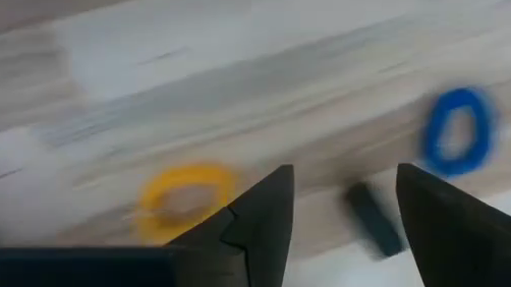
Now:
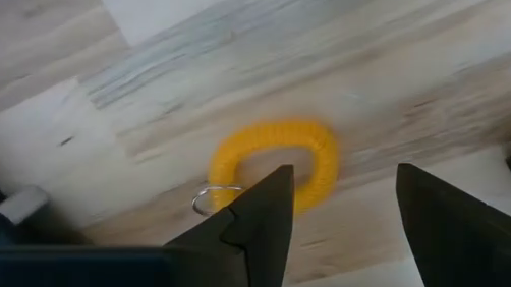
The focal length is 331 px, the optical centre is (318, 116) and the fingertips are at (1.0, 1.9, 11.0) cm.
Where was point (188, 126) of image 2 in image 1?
[127, 165]
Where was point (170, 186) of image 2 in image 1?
[101, 211]
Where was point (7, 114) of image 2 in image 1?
out of view
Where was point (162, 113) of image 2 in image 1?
[107, 154]
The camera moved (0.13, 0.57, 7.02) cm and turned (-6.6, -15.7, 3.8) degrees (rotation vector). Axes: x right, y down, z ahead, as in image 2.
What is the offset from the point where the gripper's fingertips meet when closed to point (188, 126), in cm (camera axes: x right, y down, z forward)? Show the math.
Same point in image 1: (127, 165)
Lens distortion: small
With the camera's turn undone = (127, 165) rotated by (6.6, 15.7, -3.8) degrees = (237, 132)
Disparity in x = 237 - 188 = 49 px
Pixels from centre = 237 - 318 = -81 px
Depth = (focal length · move right - pixels from centre · move ahead) / disparity = (331 · 0.13 - (-81) · 7.02) / 49 = (43.03 - (-568.62)) / 49 = 611.65 / 49 = 12.5 cm
Right of the camera = (x - centre x) · depth / focal length = (188 - 318) · 12.5 / 331 = -4.9 cm
Down from the camera = (y - centre y) · depth / focal length = (126 - 116) · 12.5 / 331 = 0.4 cm
From the fingertips = (right, down, depth) - fingertips = (-4.9, 0.4, 12.5) - (1.0, 1.9, 11.0) = (-5.9, -1.5, 1.5) cm
If I closed now, would that point be between the fingertips? no
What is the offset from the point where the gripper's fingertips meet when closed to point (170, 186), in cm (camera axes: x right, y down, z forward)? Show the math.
Same point in image 1: (101, 211)
Lens distortion: small
With the camera's turn undone = (101, 211) rotated by (6.6, 15.7, -3.8) degrees = (221, 171)
Disparity in x = 221 - 170 = 51 px
Pixels from centre = 221 - 318 = -97 px
Depth = (focal length · move right - pixels from centre · move ahead) / disparity = (331 · 0.13 - (-97) · 7.02) / 51 = (43.03 - (-680.94)) / 51 = 723.97 / 51 = 14.2 cm
Right of the camera = (x - centre x) · depth / focal length = (170 - 318) · 14.2 / 331 = -6.3 cm
Down from the camera = (y - centre y) · depth / focal length = (186 - 116) · 14.2 / 331 = 3.0 cm
From the fingertips = (right, down, depth) - fingertips = (-6.3, 3.0, 14.2) - (1.0, 1.9, 11.0) = (-7.3, 1.1, 3.2) cm
If I closed now, would that point be between the fingertips? no
